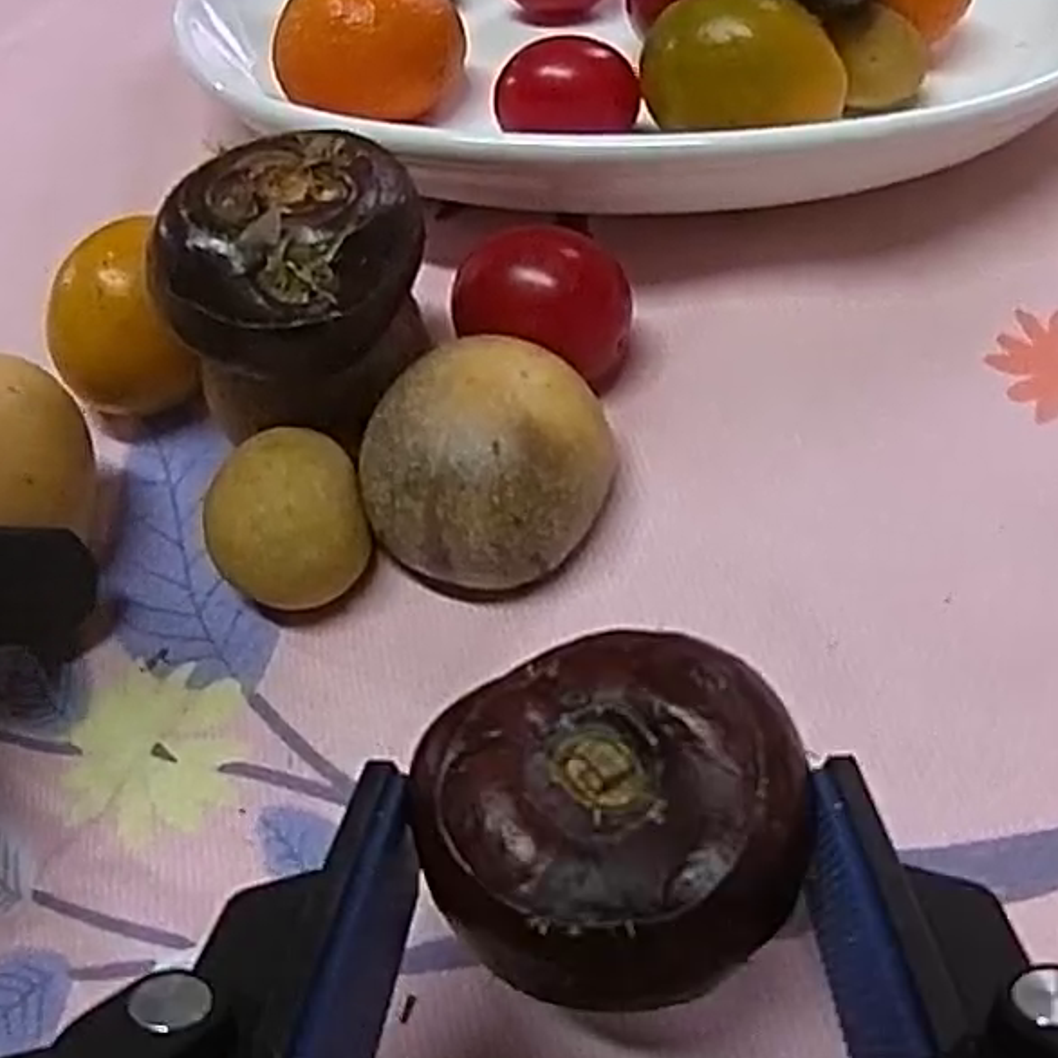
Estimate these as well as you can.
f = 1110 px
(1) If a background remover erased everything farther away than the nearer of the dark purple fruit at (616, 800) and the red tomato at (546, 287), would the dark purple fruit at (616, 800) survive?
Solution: yes
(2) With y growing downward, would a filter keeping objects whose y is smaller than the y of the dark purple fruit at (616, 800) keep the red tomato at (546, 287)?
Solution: yes
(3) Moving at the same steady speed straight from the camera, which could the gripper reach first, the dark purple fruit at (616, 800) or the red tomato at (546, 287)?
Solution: the dark purple fruit
